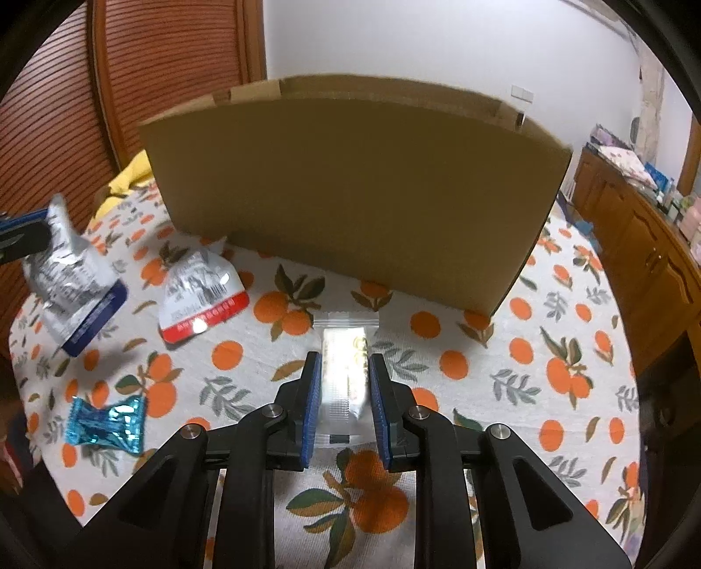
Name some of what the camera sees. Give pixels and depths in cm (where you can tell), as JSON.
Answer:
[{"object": "orange-print table", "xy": [548, 350], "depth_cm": 14.4}, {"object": "clear-wrapped white snack", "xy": [344, 372]}]

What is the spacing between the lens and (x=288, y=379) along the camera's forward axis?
140 mm

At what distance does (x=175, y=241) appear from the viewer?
0.23 m

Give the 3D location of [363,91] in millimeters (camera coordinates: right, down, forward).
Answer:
(26, -251, 272)

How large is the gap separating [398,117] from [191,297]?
0.16 meters

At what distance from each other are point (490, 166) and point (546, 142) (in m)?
0.03

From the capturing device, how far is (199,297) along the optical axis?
0.16 metres

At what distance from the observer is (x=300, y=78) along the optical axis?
0.927 feet

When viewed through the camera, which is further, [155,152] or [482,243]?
[155,152]

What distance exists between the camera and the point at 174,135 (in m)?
0.14

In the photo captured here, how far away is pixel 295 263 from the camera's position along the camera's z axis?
0.20 metres

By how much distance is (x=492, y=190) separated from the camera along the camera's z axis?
10.4 centimetres

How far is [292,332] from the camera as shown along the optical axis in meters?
0.16

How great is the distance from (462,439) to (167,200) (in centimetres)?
28.1

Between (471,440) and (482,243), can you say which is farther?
(482,243)

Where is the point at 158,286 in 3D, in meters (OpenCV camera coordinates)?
(-0.154, -0.003, 0.187)

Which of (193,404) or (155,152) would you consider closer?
(193,404)

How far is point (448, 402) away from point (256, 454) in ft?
0.35
